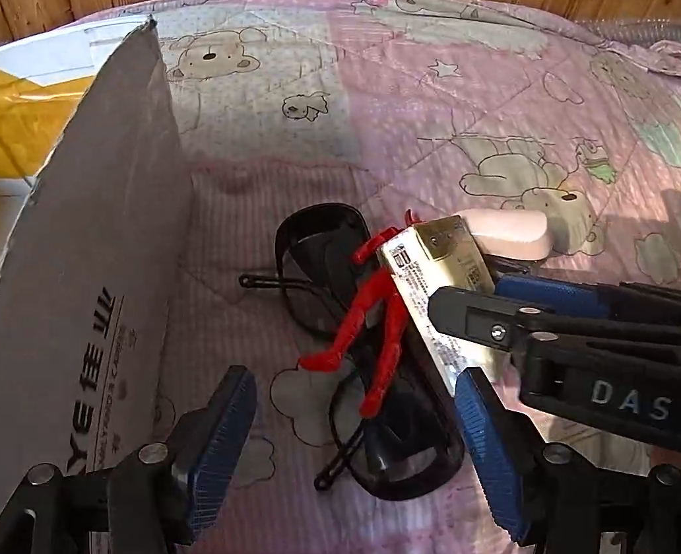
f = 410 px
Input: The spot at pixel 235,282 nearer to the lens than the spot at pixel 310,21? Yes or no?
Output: yes
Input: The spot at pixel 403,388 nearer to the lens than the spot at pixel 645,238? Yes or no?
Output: yes
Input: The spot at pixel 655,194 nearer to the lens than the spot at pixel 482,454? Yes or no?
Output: no
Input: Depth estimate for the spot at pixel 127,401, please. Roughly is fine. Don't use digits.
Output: one hundred forty millimetres
